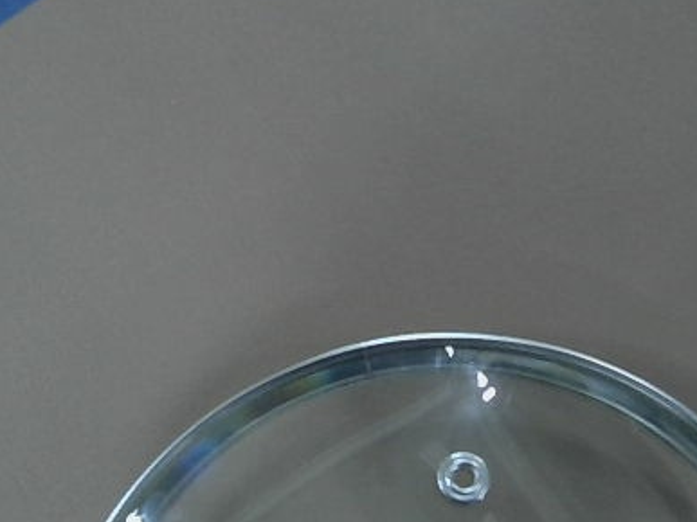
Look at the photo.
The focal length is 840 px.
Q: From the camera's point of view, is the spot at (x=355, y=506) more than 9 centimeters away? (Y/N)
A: Y
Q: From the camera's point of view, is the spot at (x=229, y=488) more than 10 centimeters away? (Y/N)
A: Y
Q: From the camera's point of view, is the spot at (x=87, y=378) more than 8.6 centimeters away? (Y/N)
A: Y
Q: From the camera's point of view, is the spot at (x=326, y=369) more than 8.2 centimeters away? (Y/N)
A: Y
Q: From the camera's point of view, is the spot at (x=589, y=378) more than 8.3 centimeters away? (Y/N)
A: Y
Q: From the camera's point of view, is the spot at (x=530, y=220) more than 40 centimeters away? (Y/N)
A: N
